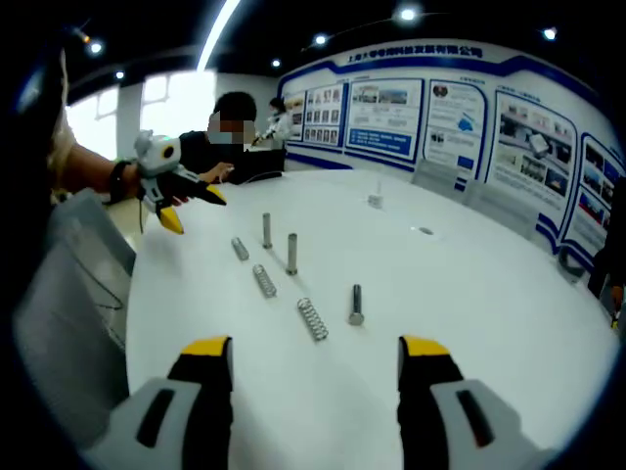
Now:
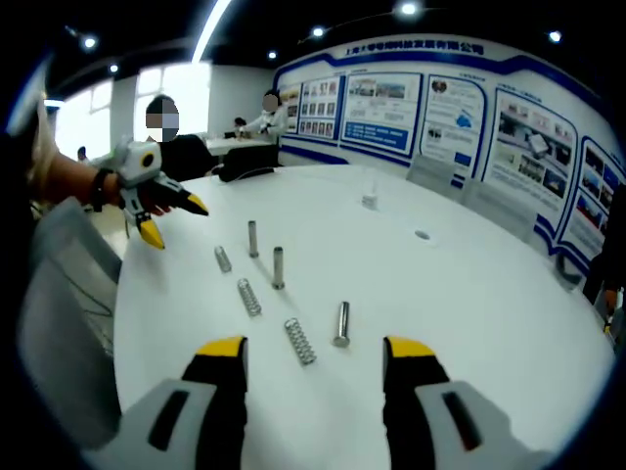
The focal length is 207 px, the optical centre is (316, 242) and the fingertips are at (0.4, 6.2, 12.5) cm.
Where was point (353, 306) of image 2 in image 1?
[364, 289]
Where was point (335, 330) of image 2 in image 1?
[348, 309]
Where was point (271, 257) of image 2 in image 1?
[285, 244]
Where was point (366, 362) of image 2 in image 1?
[378, 340]
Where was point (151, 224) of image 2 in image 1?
[170, 210]
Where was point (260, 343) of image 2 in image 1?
[273, 322]
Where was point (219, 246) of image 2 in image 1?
[236, 237]
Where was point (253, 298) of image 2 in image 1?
[269, 282]
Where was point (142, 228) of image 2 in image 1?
[161, 214]
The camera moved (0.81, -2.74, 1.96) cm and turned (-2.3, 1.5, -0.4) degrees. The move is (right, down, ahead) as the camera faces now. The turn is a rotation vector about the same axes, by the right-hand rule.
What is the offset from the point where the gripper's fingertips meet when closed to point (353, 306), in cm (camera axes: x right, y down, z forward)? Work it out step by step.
Match in image 1: (364, 289)
Lens distortion: small
Corrected for the turn = (364, 289) rotated by (2.3, -1.5, 0.4) degrees = (358, 280)
Disparity in y = 280 - 306 = -26 px
Pixels from centre = 280 - 242 = 38 px
Depth = (focal length · move down - pixels from centre · move ahead) / disparity = (207 · (-2.74) - 38 · 1.96) / (-26) = (-567.18 - 74.48) / (-26) = -641.66 / (-26) = 24.7 cm
Right of the camera ≈ 4.6 cm
Down from the camera ≈ 8.0 cm
Offset = (right, down, depth) - fingertips = (4.6, 8.0, 24.7) - (0.4, 6.2, 12.5) = (4.2, 1.8, 12.2) cm
Is that point where the fingertips would close? no
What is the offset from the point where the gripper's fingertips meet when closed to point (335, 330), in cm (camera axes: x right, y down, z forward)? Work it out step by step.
Match in image 1: (348, 309)
Lens distortion: too large to triangulate
Depth ≈ 21.3 cm
Right of the camera ≈ 2.1 cm
Down from the camera ≈ 9.7 cm
Offset = (right, down, depth) - fingertips = (2.1, 9.7, 21.3) - (0.4, 6.2, 12.5) = (1.7, 3.5, 8.8) cm
Is that point where the fingertips would close? no
